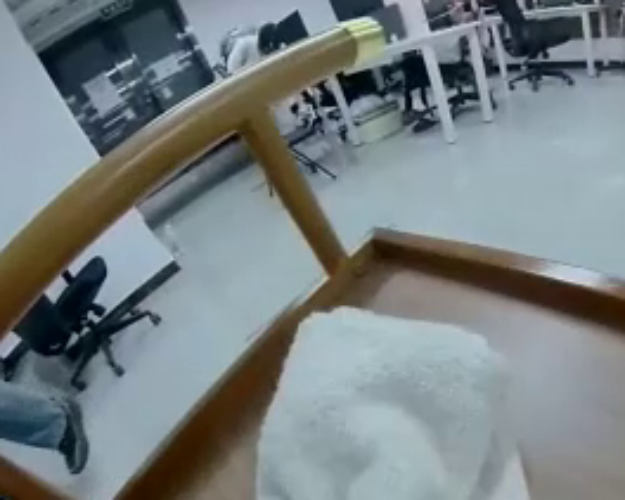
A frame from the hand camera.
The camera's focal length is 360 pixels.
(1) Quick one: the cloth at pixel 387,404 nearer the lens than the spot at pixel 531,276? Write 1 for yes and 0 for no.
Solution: 1
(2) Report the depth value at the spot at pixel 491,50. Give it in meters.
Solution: ~4.173 m
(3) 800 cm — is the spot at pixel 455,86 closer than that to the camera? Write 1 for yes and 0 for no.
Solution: 1
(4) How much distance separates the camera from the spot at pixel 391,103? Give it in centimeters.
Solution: ~329.3 cm
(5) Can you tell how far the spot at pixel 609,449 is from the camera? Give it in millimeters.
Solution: ~83 mm
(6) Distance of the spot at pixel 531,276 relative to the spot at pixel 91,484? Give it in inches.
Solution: ~70.2 in
